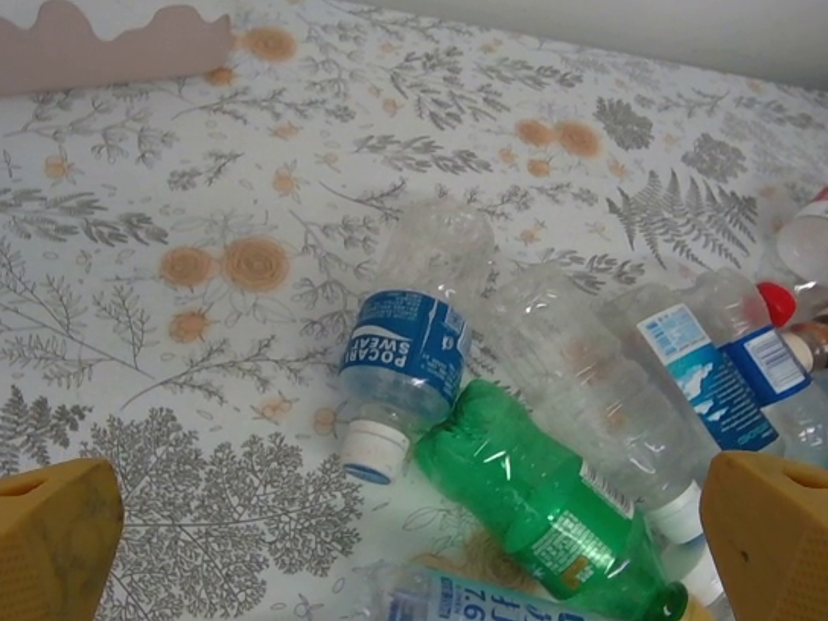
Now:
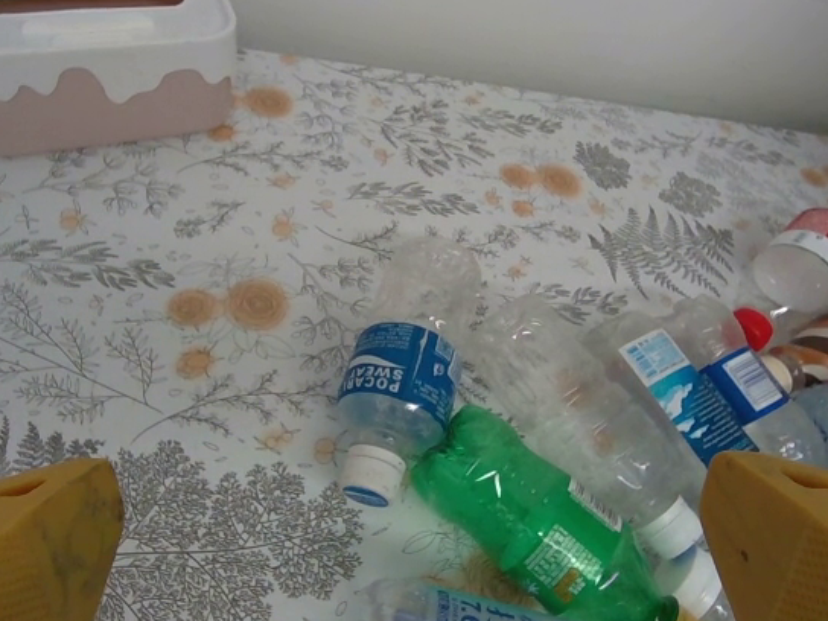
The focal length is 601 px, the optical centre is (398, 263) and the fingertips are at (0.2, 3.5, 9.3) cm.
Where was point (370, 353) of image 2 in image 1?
[375, 323]
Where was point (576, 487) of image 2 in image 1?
[587, 472]
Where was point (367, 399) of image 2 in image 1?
[371, 373]
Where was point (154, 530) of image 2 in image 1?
[145, 501]
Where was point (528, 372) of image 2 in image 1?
[539, 343]
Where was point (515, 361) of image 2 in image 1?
[525, 332]
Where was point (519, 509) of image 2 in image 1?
[526, 488]
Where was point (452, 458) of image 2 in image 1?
[459, 437]
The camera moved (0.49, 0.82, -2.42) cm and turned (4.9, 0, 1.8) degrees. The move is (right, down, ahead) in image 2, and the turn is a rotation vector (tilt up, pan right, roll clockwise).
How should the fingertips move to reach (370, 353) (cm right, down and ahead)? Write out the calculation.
In image 1: (375, 323)
Lens distortion: small
With the camera's turn undone = (375, 323) rotated by (-4.9, 0, -1.8) degrees = (377, 376)
Disparity in y = 376 − 353 = 23 px
Pixels from centre = 376 − 263 = 113 px
Depth = (focal length × move down − pixels from centre × move ahead) / disparity = (601 × 0.82 − 113 × (-2.42)) / 23 = (492.82 − (-273.46)) / 23 = 766.28 / 23 = 33.3 cm
Right of the camera = (x − centre x) × depth / focal length = (370 − 398) × 33.3 / 601 = -1.6 cm
Down from the camera = (y − centre y) × depth / focal length = (353 − 263) × 33.3 / 601 = 5.0 cm
Offset = (right, down, depth) − fingertips = (-1.6, 5.0, 33.3) − (0.2, 3.5, 9.3) = (-1.8, 1.5, 24.0) cm
Between the fingers? no
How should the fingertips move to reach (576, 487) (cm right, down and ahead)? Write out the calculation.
In image 1: (587, 472)
Lens distortion: small
With the camera's turn undone = (587, 472) rotated by (-4.9, 0, -1.8) degrees = (601, 525)
Disparity in y = 525 − 487 = 38 px
Pixels from centre = 525 − 263 = 262 px
Depth = (focal length × move down − pixels from centre × move ahead) / disparity = (601 × 0.82 − 262 × (-2.42)) / 38 = (492.82 − (-634.04)) / 38 = 1126.86 / 38 = 29.7 cm
Right of the camera ≈ 8.9 cm
Down from the camera ≈ 11.2 cm
Offset = (right, down, depth) − fingertips = (8.9, 11.2, 29.7) − (0.2, 3.5, 9.3) = (8.7, 7.7, 20.4) cm
Between the fingers? no
